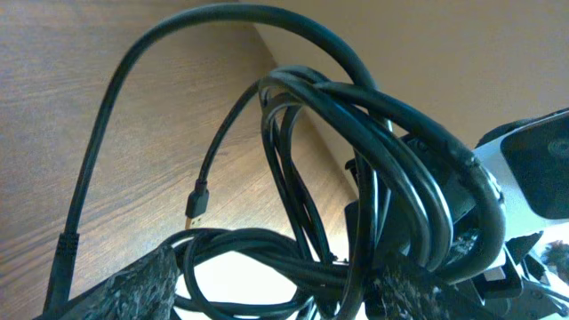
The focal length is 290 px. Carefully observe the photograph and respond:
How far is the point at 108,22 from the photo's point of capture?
462 mm

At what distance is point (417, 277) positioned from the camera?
7.8cm

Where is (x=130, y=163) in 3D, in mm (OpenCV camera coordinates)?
(-216, 3, 401)

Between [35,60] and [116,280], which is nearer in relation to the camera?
[116,280]

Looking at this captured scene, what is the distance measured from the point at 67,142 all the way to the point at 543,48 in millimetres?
844

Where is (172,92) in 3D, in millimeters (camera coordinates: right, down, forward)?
(-197, -120, 505)

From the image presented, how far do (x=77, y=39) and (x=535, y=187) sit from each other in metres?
0.535

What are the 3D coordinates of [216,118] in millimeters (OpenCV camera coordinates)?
(-133, -81, 561)

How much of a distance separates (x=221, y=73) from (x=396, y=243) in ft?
1.928

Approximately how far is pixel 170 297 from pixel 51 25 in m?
0.472

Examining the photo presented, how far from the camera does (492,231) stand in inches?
3.52

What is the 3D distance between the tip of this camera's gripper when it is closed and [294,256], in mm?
53

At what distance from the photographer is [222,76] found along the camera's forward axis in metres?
0.627

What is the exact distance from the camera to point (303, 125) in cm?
80.0

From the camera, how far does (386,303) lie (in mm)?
99

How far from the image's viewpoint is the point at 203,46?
0.617 metres

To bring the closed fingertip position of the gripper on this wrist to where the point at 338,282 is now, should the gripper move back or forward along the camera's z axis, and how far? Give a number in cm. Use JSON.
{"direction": "forward", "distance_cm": 2.9}

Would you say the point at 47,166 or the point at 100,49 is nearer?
the point at 47,166

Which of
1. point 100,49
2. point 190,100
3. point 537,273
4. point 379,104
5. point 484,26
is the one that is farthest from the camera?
point 484,26

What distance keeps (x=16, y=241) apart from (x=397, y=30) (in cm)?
76.9

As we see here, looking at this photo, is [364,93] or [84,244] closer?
[364,93]

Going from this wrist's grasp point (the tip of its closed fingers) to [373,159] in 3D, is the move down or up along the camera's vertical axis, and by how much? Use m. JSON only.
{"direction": "up", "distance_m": 0.034}

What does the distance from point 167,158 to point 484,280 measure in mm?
416

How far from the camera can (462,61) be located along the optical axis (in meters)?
0.642

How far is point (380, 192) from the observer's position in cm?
10.3

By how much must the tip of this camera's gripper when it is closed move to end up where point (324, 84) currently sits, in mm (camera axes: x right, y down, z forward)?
(14, -59, 2)

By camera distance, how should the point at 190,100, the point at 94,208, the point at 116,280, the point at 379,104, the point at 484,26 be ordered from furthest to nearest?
the point at 484,26, the point at 190,100, the point at 94,208, the point at 379,104, the point at 116,280
